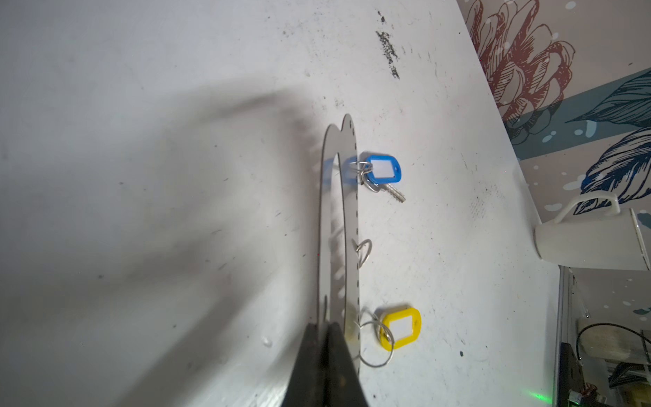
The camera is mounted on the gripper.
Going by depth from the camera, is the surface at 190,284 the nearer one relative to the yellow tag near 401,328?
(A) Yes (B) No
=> (A) Yes
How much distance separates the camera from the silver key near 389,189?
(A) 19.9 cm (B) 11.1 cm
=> (A) 19.9 cm
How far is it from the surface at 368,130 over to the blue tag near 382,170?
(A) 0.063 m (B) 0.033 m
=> (B) 0.033 m
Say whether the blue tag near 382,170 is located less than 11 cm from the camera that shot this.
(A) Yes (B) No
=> (B) No
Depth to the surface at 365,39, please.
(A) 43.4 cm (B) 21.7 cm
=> (B) 21.7 cm
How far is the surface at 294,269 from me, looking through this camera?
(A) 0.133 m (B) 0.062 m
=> (A) 0.133 m
